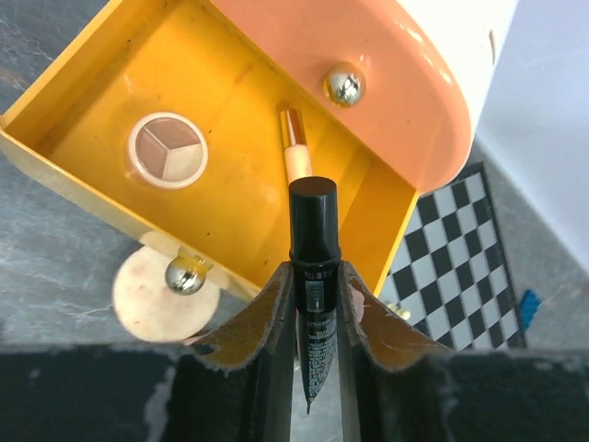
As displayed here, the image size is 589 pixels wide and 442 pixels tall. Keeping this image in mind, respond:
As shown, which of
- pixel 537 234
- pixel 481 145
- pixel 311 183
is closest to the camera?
pixel 311 183

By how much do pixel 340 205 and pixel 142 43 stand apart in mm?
188

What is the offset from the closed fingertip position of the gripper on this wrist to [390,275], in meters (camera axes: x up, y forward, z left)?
(-0.045, 0.313, -0.105)

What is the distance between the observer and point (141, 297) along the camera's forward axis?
0.34 meters

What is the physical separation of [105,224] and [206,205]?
0.374 ft

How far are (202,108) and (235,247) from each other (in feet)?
0.33

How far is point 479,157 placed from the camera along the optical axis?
582mm

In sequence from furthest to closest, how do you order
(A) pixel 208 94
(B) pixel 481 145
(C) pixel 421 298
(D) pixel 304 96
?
(B) pixel 481 145, (C) pixel 421 298, (D) pixel 304 96, (A) pixel 208 94

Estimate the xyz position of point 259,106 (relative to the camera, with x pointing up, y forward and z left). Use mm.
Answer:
(88, 307, 27)

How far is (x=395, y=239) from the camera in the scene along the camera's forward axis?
0.27 m

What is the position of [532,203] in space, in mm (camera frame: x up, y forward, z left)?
(30, 665, -415)

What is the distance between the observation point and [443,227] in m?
0.51

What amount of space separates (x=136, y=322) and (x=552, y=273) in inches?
27.07

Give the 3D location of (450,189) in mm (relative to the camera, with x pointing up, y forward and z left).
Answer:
(43, 526, -212)

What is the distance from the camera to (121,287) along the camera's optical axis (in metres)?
0.33

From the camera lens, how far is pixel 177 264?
0.23m

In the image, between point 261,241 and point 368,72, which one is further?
point 261,241

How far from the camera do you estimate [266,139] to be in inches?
12.10

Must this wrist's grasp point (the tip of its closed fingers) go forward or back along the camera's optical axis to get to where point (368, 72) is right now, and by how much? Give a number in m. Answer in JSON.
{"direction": "forward", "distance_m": 0.056}

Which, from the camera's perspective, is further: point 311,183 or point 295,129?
point 295,129

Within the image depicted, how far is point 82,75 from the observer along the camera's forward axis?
220 millimetres

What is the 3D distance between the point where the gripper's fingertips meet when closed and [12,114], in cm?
14.1

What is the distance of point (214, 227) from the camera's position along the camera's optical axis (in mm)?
283

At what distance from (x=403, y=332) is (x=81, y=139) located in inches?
9.27

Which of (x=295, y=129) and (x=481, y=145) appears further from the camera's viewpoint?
(x=481, y=145)

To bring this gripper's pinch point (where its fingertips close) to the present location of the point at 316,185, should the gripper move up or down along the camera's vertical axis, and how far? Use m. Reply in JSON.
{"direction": "up", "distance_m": 0.030}

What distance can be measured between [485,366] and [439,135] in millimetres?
210
